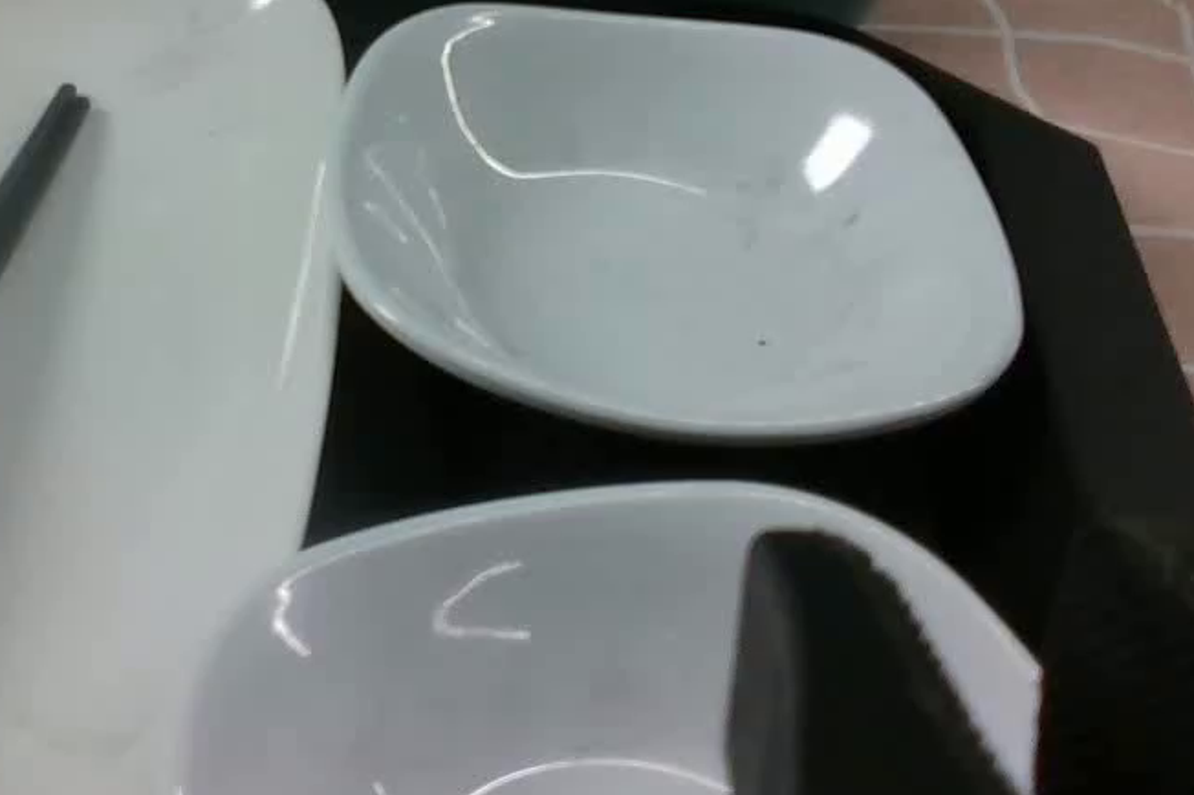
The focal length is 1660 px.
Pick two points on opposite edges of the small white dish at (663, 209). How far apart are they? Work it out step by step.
True span ≈ 12.6 cm
Edges: (334, 200), (1009, 255)
Span in the image = √((1009 − 334)² + (255 − 200)²) = 677 px
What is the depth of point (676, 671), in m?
0.257
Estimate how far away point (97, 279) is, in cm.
32.7
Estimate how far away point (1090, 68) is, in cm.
42.8
